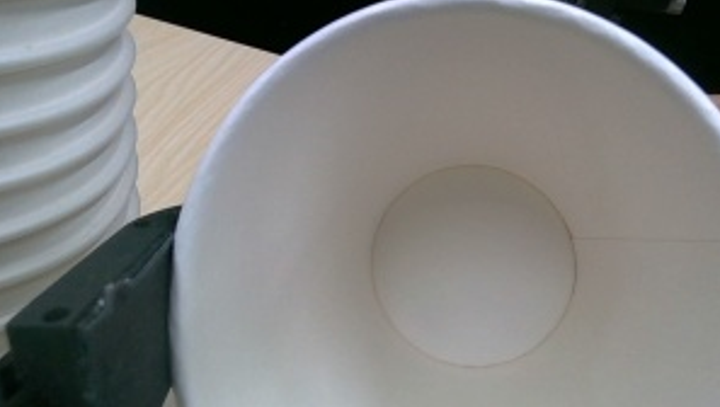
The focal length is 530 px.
which is deeper point (x=602, y=139) or the open cup at (x=473, y=267)
Reply in plain English. -> The open cup at (x=473, y=267) is the more distant one.
which is deeper point (x=483, y=328) or point (x=648, y=367)
Reply in plain English. -> Point (x=483, y=328) is the more distant one.
which is deeper point (x=684, y=296) or point (x=170, y=195)
Reply in plain English. -> Point (x=170, y=195) is the more distant one.
Guess how far point (x=704, y=323) is from the lens. Reply in plain English. -> 7.1 centimeters.
Does point (x=544, y=37) lie beyond 2.8 centimeters of the camera? -> Yes
